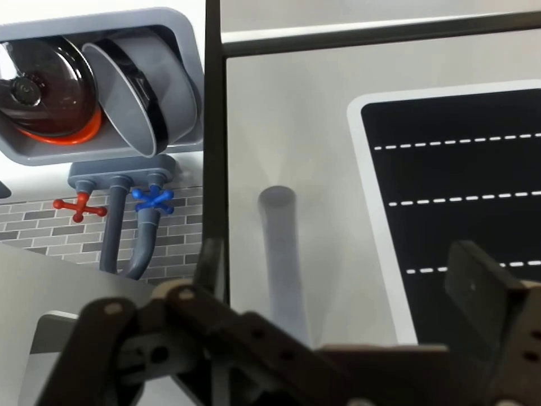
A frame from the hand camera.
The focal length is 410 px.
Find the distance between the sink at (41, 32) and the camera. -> About 13.5 inches
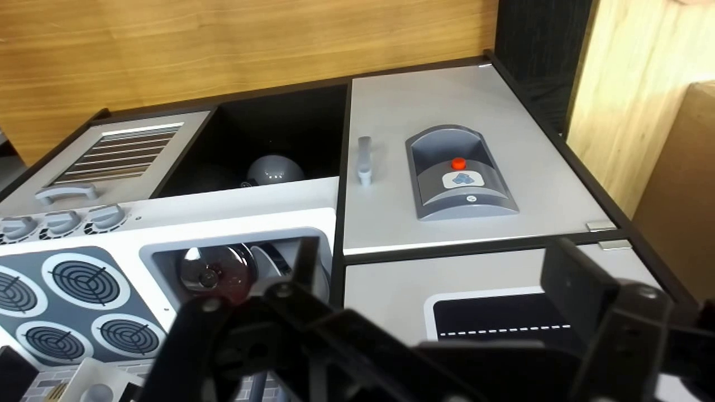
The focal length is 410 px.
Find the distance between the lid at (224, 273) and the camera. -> About 22.6 inches
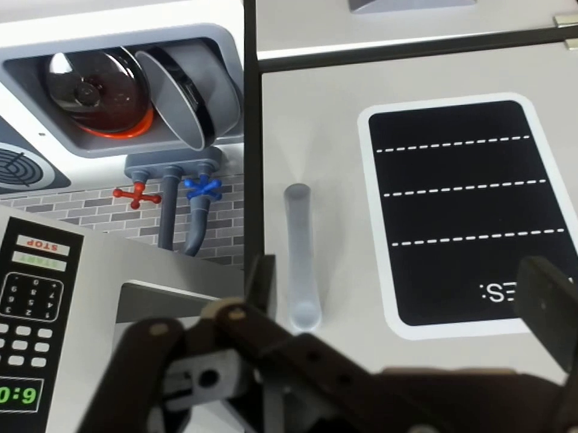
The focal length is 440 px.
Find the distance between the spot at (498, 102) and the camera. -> About 12.8 inches
